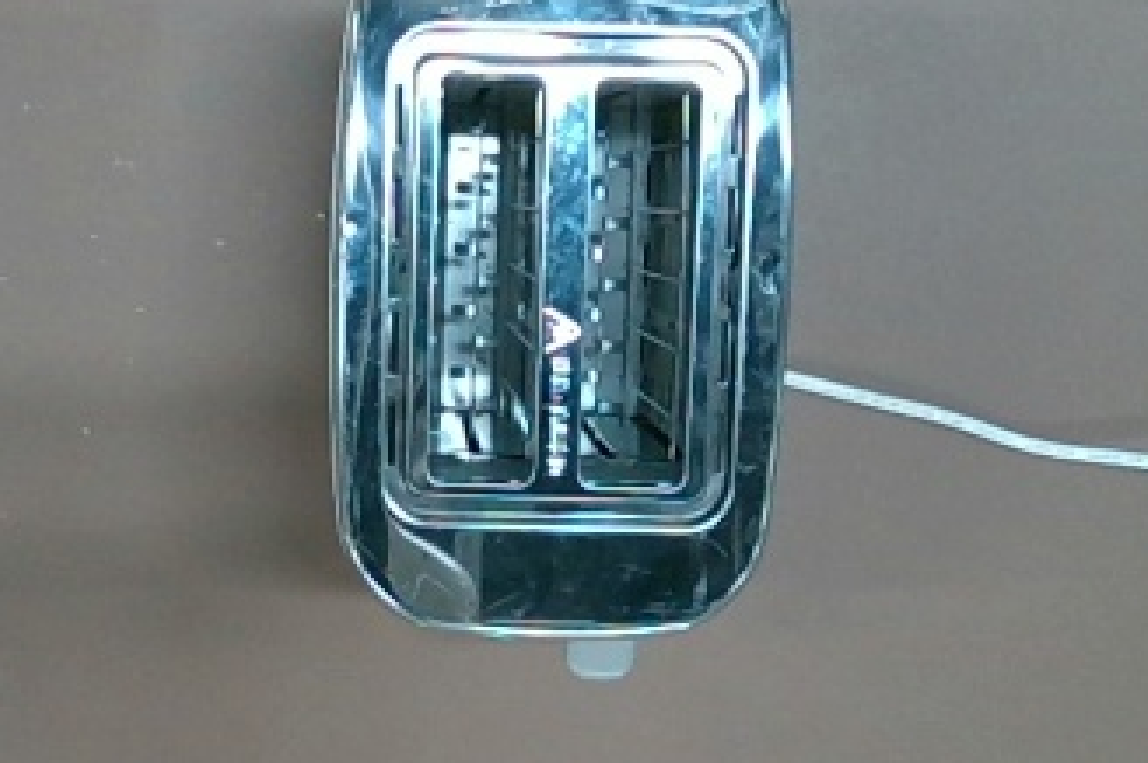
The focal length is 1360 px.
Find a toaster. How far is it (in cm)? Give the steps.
Location: (565, 141)
Opposite edges: (335, 272), (787, 283)
Span in pixels = sqrt((787 - 335)^2 + (283 - 272)^2) = 452 px
Real span ≈ 15.5 cm
Depth = focal length * real span / span in pixels = 1360 * 15.5 / 452 = 46.6 cm
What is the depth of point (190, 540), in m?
0.644
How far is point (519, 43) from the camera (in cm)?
44.6
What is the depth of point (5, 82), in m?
0.622
